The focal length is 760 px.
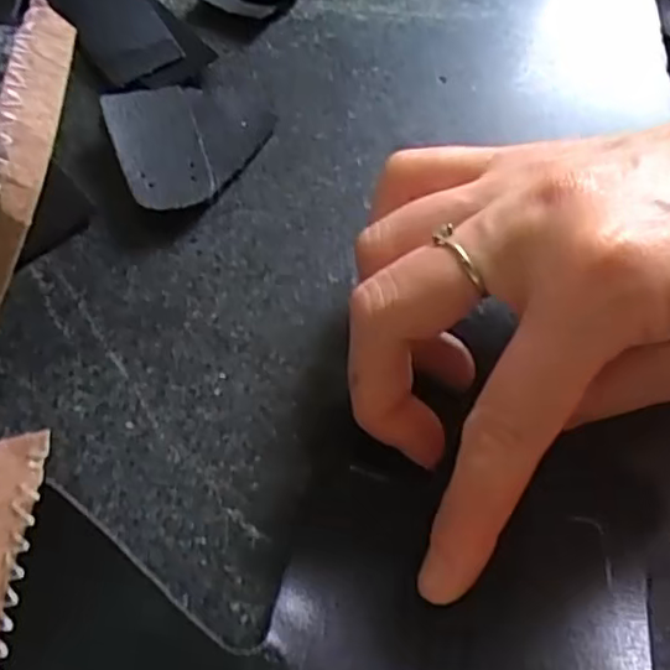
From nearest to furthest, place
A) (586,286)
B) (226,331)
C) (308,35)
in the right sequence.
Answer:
1. (586,286)
2. (226,331)
3. (308,35)

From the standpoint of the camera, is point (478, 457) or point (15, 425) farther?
point (15, 425)

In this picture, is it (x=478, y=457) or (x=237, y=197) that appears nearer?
(x=478, y=457)

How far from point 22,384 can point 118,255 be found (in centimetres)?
5.0

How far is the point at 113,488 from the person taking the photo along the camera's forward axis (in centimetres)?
20.7

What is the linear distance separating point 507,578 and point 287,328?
0.094m

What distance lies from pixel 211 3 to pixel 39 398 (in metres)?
0.160

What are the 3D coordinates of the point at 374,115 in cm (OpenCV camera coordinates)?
(1.4, -7.7, 26.7)

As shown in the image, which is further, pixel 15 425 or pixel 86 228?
pixel 86 228

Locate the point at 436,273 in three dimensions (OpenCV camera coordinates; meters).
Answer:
(0.024, -0.015, 0.179)

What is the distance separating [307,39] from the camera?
0.282 metres

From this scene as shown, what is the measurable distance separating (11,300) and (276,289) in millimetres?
80

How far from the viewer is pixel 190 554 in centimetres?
20.0

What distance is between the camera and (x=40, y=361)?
0.731ft

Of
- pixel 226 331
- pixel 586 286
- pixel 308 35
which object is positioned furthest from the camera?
pixel 308 35

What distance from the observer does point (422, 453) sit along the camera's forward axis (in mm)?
201

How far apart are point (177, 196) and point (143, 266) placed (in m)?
0.025

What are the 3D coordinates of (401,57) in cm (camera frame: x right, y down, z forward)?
(2.4, -10.0, 27.7)

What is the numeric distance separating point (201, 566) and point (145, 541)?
0.055 feet

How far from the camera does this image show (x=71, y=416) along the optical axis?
8.48 inches

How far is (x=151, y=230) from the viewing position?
244 millimetres

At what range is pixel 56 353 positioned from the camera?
0.734 ft

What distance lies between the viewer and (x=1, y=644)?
18.2cm
